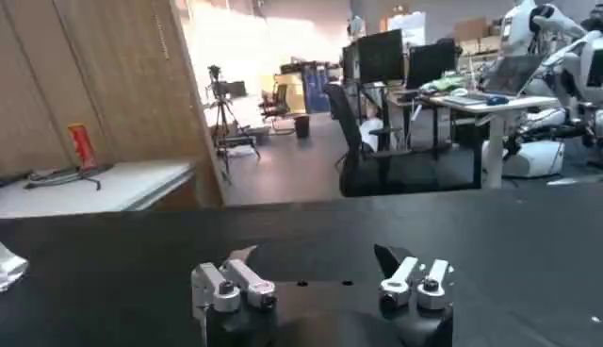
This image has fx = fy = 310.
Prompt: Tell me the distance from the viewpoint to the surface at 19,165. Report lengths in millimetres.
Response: 1589 millimetres

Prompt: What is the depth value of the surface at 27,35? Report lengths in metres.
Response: 1.410 metres

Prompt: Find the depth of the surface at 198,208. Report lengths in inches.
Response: 30.1 inches

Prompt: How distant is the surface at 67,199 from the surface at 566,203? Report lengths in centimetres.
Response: 137.5 centimetres

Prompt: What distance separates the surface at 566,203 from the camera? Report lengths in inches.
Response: 20.2 inches

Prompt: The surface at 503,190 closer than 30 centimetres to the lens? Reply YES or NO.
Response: NO

